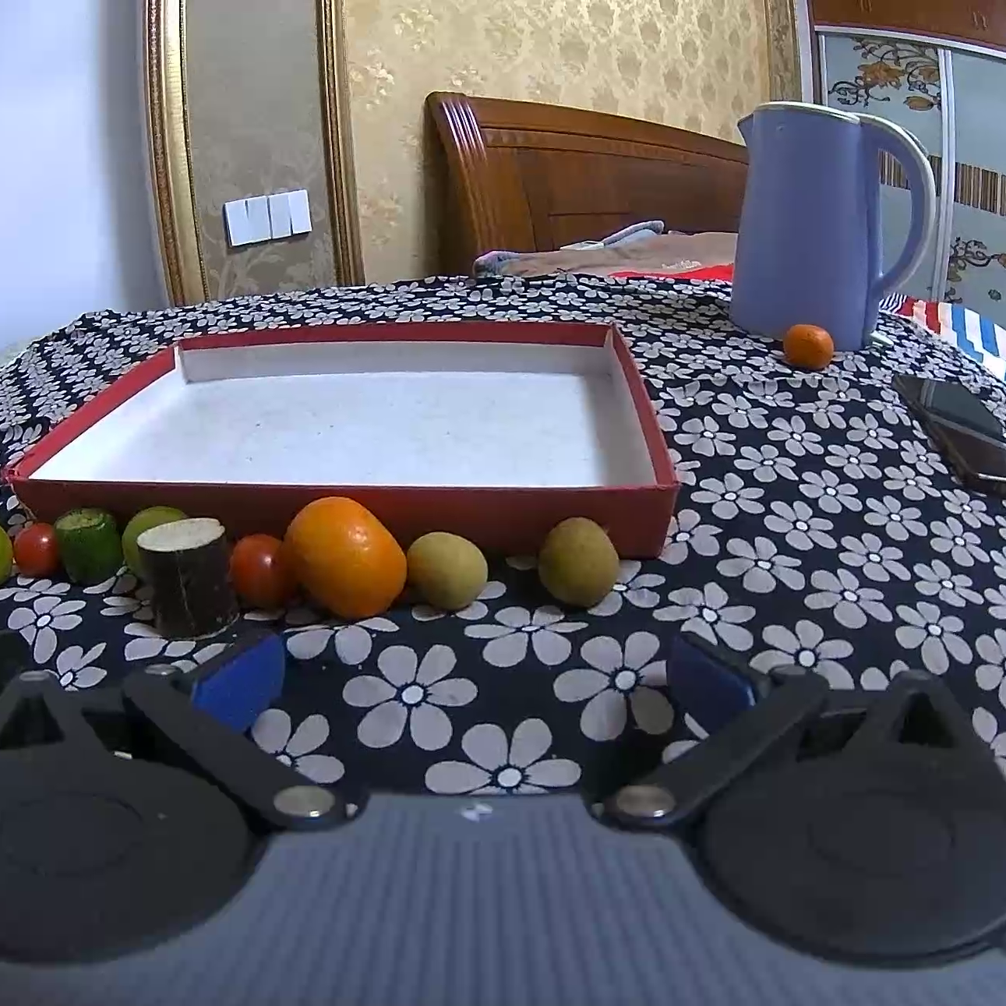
[request] Is the horizontal gap from the blue jug to the left edge bigger than half the image width?
[reply] yes
[request] With one ping from a sonar on the camera, would it pick up the echo off the blue jug before the one off the kiwi-like fruit near (580,560)?
[reply] no
[request] If the dark phone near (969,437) were moved slightly leftward in the frame, would it get farther from the blue jug in the image?
[reply] no
[request] Which would a lidar pulse from the camera bounce back from sooner: the blue jug or the kiwi-like fruit near (580,560)?
[reply] the kiwi-like fruit
[request] Were the dark phone and the kiwi-like fruit near (580,560) swapped, would the camera then see the kiwi-like fruit near (580,560) to the left or right of the dark phone?
[reply] right
